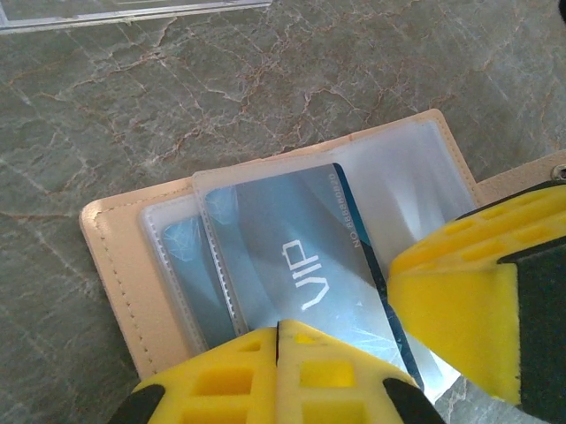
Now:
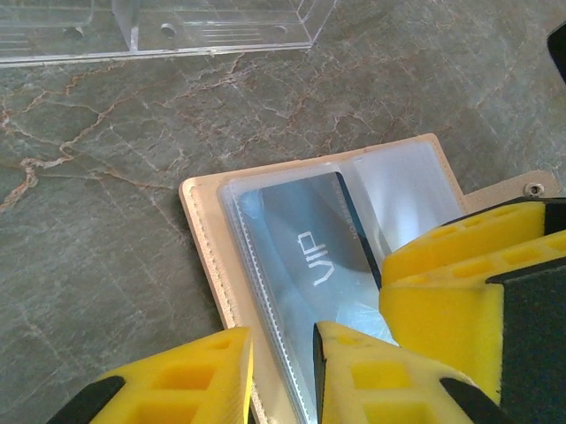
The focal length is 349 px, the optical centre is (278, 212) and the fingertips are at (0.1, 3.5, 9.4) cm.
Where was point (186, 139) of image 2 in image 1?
[91, 143]
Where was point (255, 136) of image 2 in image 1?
[194, 130]
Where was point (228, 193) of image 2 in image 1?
[152, 219]
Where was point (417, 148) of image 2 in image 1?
[418, 130]
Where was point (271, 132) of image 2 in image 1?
[218, 123]
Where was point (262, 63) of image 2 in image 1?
[202, 29]
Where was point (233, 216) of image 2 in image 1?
[161, 250]
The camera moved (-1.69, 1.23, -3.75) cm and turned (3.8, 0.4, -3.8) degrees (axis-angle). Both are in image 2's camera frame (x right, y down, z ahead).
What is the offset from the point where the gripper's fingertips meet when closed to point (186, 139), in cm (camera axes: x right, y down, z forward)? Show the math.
In image 1: (91, 143)
Lens distortion: small
Without the rotation = (91, 143) rotated by (-3.8, -0.4, 3.8) degrees = (94, 154)
Shift in x = 94 − 186 = -92 px
Pixels from centre = 94 − 278 = -184 px
Depth = (focal length × move right − pixels from centre × move ahead) ÷ shift = (349 × (-1.69) − (-184) × (-3.75)) ÷ (-92) = (-589.81 − 690) ÷ (-92) = -1279.81 ÷ (-92) = 13.9 cm
Right of the camera = (x − centre x) × depth ÷ focal length = (186 − 278) × 13.9 ÷ 349 = -3.7 cm
Down from the camera = (y − centre y) × depth ÷ focal length = (139 − 212) × 13.9 ÷ 349 = -2.9 cm
From the fingertips = (right, down, depth) − fingertips = (-3.7, -2.9, 13.9) − (0.1, 3.5, 9.4) = (-3.8, -6.4, 4.5) cm
Between the fingers? no
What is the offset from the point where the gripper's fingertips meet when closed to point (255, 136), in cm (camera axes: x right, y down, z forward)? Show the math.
In image 1: (194, 130)
Lens distortion: small
Without the rotation = (194, 130) rotated by (-3.8, -0.4, 3.8) degrees = (197, 149)
Shift in x = 197 − 255 = -58 px
Pixels from centre = 197 − 278 = -81 px
Depth = (focal length × move right − pixels from centre × move ahead) ÷ shift = (349 × (-1.69) − (-81) × (-3.75)) ÷ (-58) = (-589.81 − 303.75) ÷ (-58) = -893.56 ÷ (-58) = 15.4 cm
Right of the camera = (x − centre x) × depth ÷ focal length = (255 − 278) × 15.4 ÷ 349 = -1.0 cm
Down from the camera = (y − centre y) × depth ÷ focal length = (136 − 212) × 15.4 ÷ 349 = -3.4 cm
From the fingertips = (right, down, depth) − fingertips = (-1.0, -3.4, 15.4) − (0.1, 3.5, 9.4) = (-1.1, -6.9, 6.0) cm
Between the fingers? no
